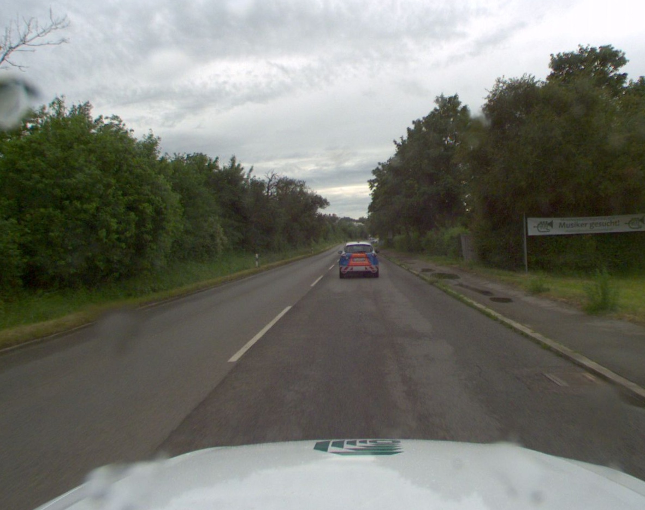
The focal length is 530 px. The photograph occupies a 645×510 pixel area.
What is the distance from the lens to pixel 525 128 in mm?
19192

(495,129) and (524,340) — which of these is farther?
(495,129)

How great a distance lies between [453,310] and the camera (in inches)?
465

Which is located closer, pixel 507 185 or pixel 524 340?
pixel 524 340

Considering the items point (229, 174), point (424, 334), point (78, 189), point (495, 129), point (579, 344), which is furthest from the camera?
point (229, 174)

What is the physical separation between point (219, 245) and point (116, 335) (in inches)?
1130

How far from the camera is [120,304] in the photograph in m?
15.9

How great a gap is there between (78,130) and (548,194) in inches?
660

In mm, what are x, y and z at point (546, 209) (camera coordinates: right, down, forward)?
(8910, -1772, 20474)

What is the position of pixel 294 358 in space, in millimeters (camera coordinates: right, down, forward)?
(-371, 1397, 7377)

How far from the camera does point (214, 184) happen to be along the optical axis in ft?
161

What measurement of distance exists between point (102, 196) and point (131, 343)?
877 centimetres

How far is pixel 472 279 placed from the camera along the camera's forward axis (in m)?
20.0

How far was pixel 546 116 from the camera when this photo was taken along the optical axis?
19.1 metres

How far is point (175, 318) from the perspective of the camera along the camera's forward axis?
1285 centimetres

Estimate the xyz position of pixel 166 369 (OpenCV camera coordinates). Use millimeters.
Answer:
(-2029, 1479, 7126)

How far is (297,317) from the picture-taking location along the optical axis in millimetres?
11269

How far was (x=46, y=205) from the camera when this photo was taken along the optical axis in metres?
17.5

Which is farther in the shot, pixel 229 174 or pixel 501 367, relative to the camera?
pixel 229 174

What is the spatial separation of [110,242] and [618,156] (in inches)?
743

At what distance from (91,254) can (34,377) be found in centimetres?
1020

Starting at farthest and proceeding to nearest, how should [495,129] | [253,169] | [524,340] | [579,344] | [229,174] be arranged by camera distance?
[253,169] > [229,174] > [495,129] > [524,340] > [579,344]

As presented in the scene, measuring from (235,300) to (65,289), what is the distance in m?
6.16
